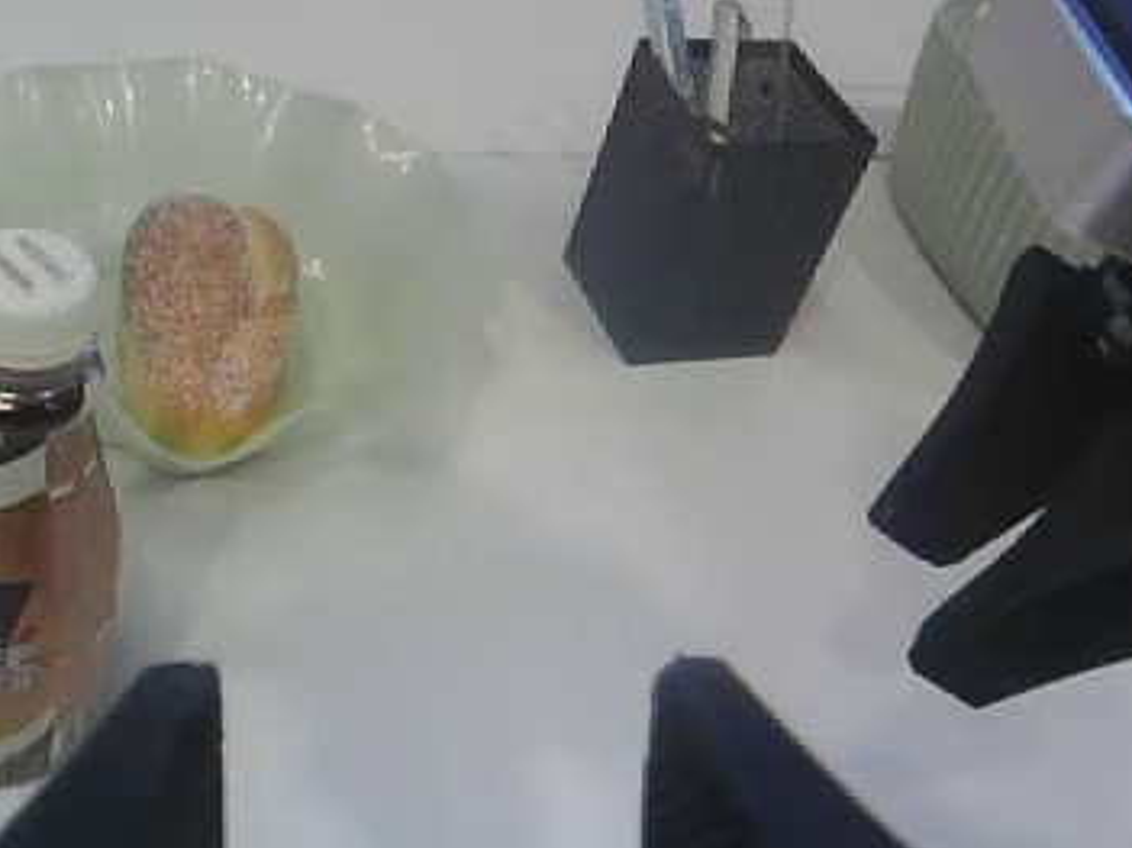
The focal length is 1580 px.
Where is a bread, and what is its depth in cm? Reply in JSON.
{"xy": [208, 282], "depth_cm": 52.2}
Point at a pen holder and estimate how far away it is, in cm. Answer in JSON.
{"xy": [704, 230], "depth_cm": 59.2}
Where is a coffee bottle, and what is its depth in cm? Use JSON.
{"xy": [8, 520], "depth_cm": 37.3}
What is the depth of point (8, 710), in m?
0.409
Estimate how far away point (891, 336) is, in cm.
68.3
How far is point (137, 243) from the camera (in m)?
0.534
